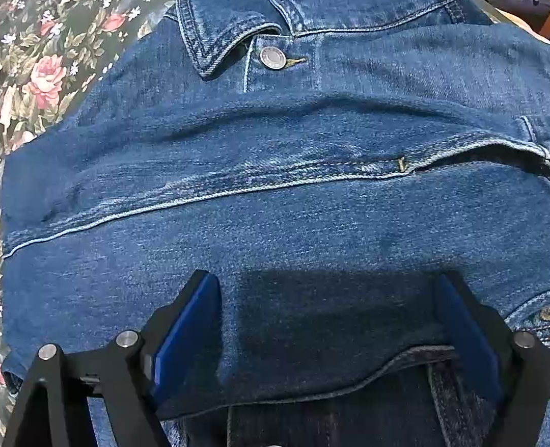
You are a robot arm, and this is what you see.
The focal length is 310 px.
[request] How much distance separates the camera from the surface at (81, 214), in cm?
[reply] about 16.1 centimeters
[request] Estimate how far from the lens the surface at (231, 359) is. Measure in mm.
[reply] about 107 millimeters
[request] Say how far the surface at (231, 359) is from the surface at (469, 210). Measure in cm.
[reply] about 10.8 centimeters
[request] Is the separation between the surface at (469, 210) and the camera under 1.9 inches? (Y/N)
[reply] N
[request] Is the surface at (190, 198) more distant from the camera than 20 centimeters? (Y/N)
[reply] N
